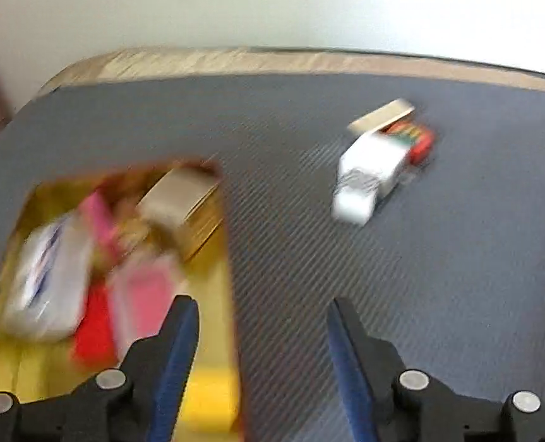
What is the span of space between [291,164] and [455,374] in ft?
0.791

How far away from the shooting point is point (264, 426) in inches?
8.75

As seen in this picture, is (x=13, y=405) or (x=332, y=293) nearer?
(x=13, y=405)

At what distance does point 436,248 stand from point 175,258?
0.207 metres

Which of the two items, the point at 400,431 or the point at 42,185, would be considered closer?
the point at 400,431

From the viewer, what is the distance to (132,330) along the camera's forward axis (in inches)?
9.57

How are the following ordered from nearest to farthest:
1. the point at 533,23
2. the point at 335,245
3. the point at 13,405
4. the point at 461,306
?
1. the point at 13,405
2. the point at 461,306
3. the point at 335,245
4. the point at 533,23

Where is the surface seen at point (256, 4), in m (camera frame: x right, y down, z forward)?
(-0.022, -0.322, 0.519)

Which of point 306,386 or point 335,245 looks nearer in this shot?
point 306,386

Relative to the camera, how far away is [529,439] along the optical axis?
0.055 metres

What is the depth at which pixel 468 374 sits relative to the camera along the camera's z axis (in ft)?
0.758

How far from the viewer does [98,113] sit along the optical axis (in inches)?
18.54

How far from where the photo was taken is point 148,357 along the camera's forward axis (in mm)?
85

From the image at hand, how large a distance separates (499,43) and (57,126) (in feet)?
2.203

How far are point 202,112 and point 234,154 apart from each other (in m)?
0.094

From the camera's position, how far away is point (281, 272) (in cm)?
29.8

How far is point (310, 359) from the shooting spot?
0.251 metres

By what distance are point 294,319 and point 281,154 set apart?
0.590 ft

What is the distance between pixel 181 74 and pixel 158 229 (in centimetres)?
32.5

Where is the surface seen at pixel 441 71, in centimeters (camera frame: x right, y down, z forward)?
(23.9, -20.8, 48.6)

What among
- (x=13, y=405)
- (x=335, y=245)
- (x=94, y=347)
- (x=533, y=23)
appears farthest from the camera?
(x=533, y=23)

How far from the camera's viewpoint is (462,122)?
411 millimetres

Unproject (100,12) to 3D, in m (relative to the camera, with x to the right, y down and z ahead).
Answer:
(-0.290, -0.348, 0.544)
